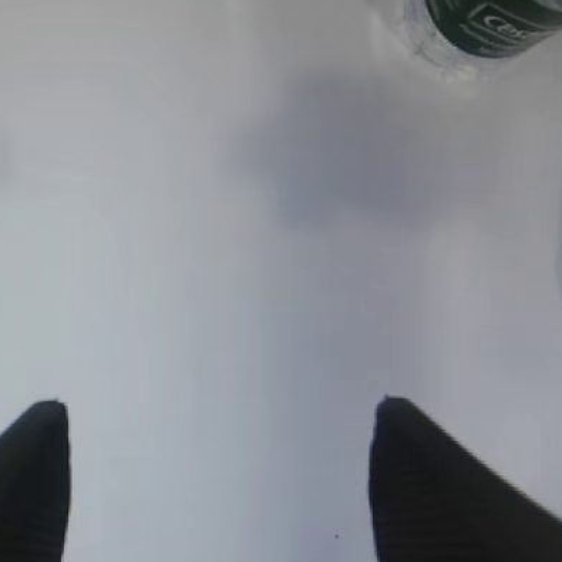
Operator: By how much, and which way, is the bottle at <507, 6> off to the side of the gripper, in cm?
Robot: Right by 10 cm
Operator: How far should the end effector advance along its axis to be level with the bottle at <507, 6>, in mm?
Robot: 166 mm
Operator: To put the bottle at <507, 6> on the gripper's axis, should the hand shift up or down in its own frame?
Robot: Up
